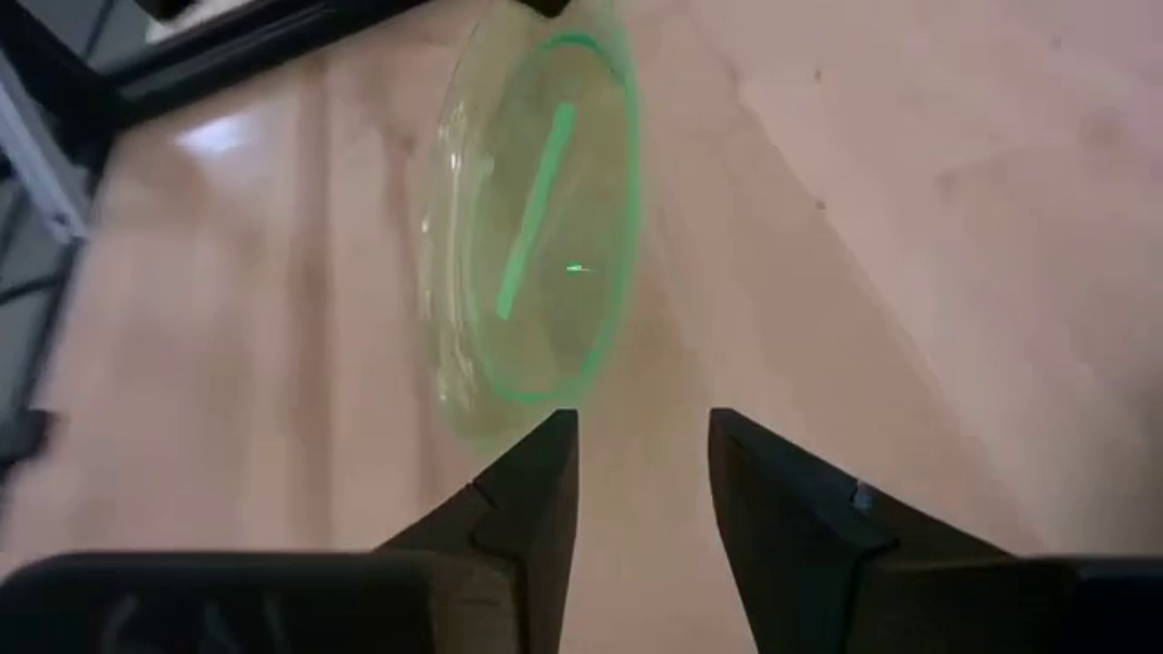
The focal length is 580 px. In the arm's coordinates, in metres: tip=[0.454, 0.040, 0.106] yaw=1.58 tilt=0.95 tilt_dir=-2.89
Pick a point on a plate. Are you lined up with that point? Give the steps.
Plate: pixel (536, 217)
Going straight down, the gripper lands at: (714, 539)
Offset right in the image ~ -0.070 m
Offset up in the image ~ 0.159 m
Image right, in the arm's axes = (cos(yaw), sin(yaw)) = (cos(1.58), sin(1.58)) = (-0.009, 1.000)
Image up, in the arm's axes = (-sin(yaw), cos(yaw)) = (-1.000, -0.009)
Move = offset right * image right + offset up * image up = -0.070 * (-0.009, 1.000) + 0.159 * (-1.000, -0.009) = (-0.158, -0.071) m
Goal = tip + move = (0.454, 0.040) + (-0.158, -0.071) = (0.296, -0.031) m
Distance to move = sqrt((-0.158)**2 + (-0.071)**2) = 0.173 m
Lined up (within 0.02 m)? 0.173 >= 0.02, so no
